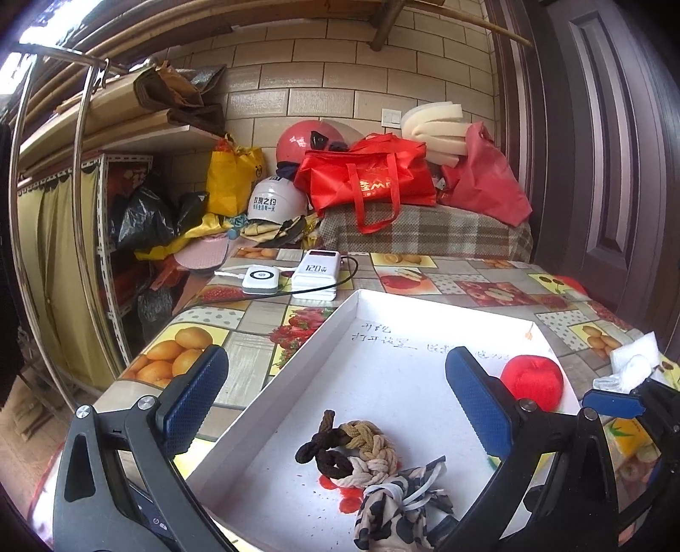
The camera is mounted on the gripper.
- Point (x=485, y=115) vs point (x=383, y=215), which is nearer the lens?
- point (x=383, y=215)
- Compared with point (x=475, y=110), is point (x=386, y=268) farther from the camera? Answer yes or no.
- no
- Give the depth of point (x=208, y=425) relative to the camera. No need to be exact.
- 163 mm
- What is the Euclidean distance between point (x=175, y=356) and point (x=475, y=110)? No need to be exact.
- 1358 mm
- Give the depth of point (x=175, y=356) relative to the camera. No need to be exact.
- 229 mm
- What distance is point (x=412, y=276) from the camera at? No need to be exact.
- 519 mm
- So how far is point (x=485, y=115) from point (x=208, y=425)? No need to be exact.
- 1398 mm
